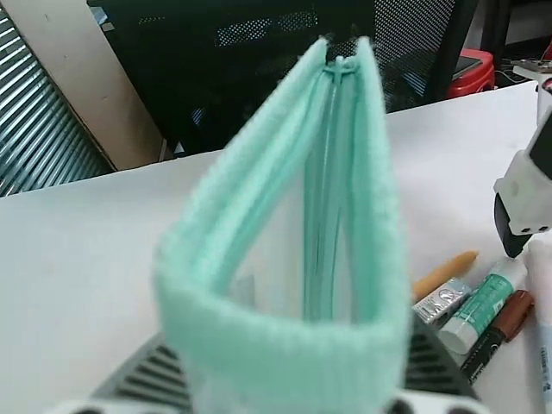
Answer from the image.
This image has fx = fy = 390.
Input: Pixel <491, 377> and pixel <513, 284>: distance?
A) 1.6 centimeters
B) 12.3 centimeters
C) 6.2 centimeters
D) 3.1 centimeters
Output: C)
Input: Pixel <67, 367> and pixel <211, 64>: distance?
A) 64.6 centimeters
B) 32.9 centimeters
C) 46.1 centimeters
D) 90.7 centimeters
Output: C)
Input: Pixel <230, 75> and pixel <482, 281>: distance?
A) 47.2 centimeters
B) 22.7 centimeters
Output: A)
